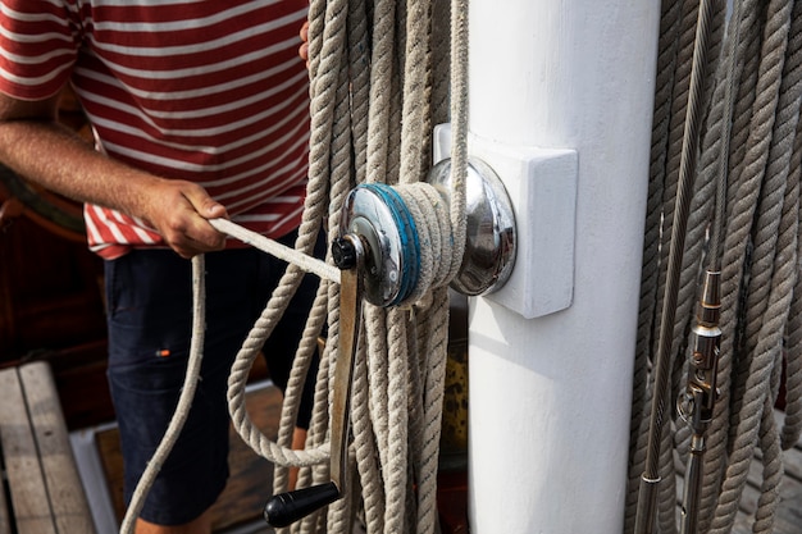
Query: Quick one: is the navy blue shorts under 60 cm wide? (yes/no)
Result: Yes
Query: Give me a length estimate for the chrome winch located at (392,283).
Result: 39.1 cm
Query: The white mounting block — how long is it?
Result: 15.5 cm
Query: Please tell me the depth of the white mounting block as seen from the camera.
Result: 117.7 cm
